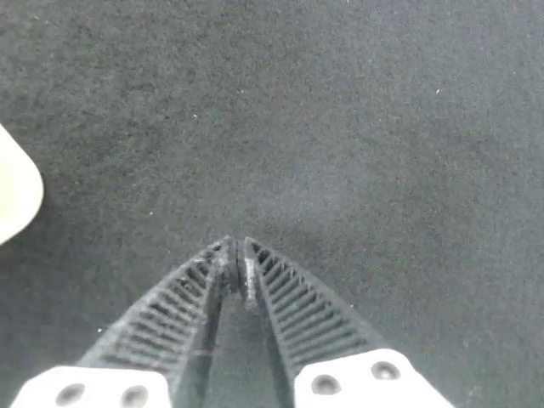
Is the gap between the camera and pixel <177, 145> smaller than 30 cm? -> Yes
